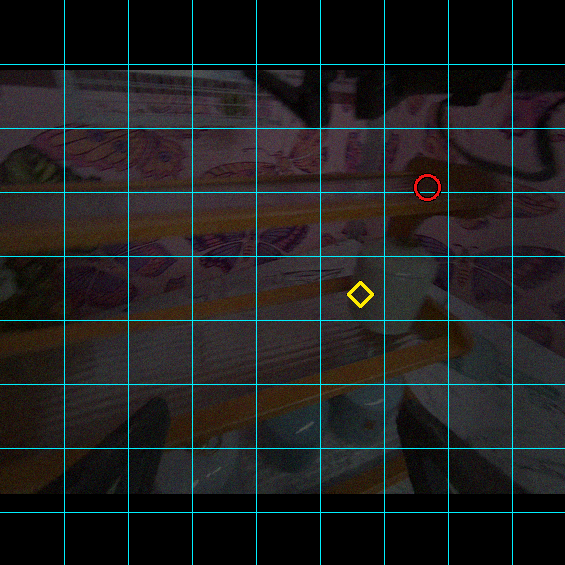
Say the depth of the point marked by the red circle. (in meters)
around 0.233 metres

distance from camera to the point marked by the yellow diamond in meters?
around 0.252 metres

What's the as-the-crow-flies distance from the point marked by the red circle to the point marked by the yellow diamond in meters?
around 0.119 metres

